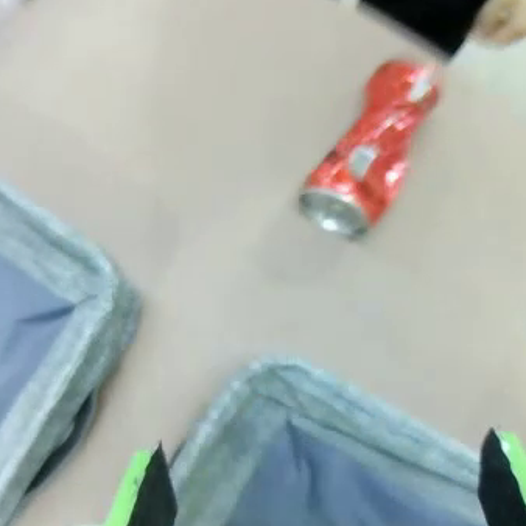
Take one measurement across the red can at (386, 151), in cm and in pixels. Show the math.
Physical size: about 4.7 cm
Edges: (350, 129), (408, 166)
Size in pixels = sqrt((408 - 350)^2 + (166 - 129)^2) = 69 px
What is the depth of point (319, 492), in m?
0.348
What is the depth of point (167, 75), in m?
0.389
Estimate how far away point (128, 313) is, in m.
0.330
